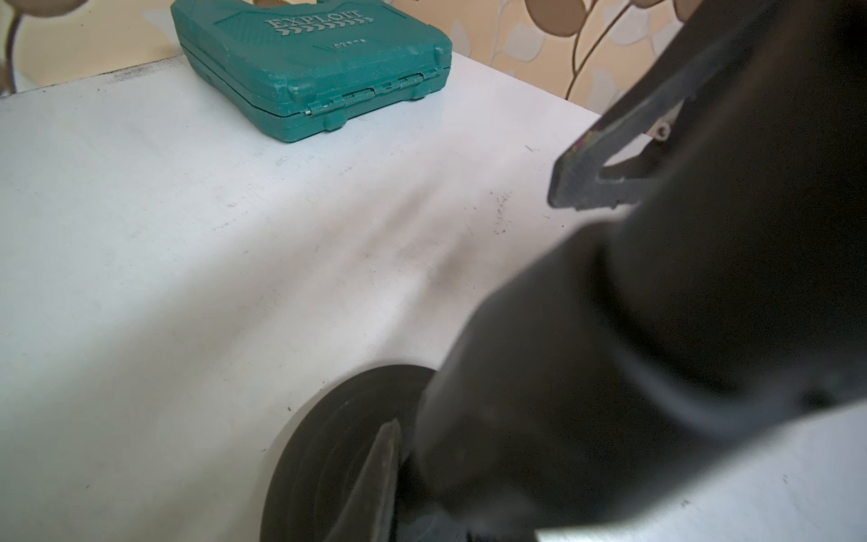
Give the two-axis move, ignoring depth, that centers the gripper on the green tool case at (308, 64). Answer: Left 108 mm, up 120 mm
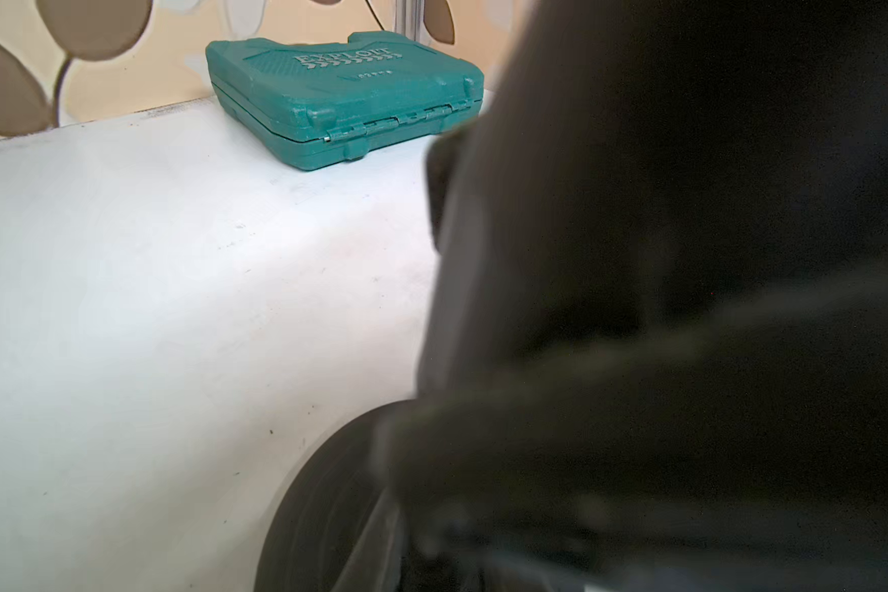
Give the two-axis move, ignoring depth, that centers the gripper on the green tool case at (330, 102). Answer: Left 93 mm, up 101 mm
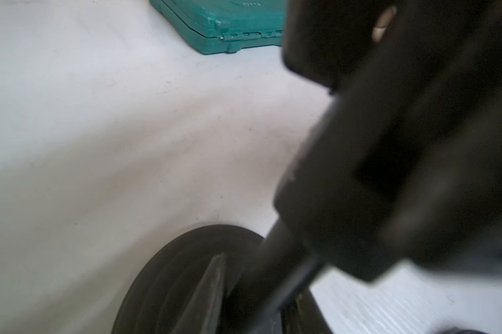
Give the two-axis move, ignoring depth, that centers the gripper on the green tool case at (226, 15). Answer: Left 37 mm, up 97 mm
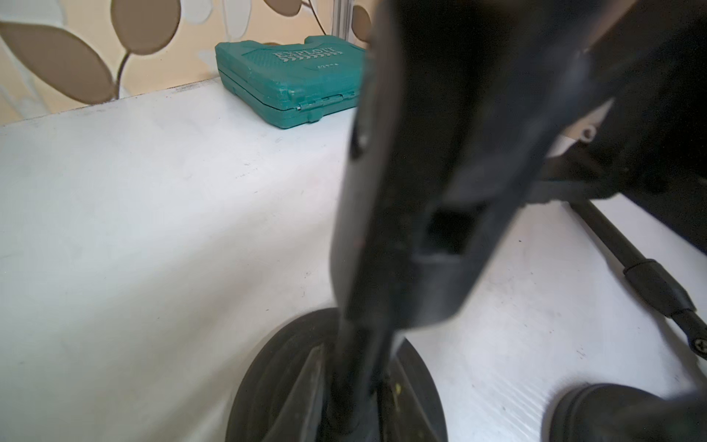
Give the two-axis move, ignoring depth, that centers the gripper on the green tool case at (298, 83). Answer: Left 69 mm, up 93 mm
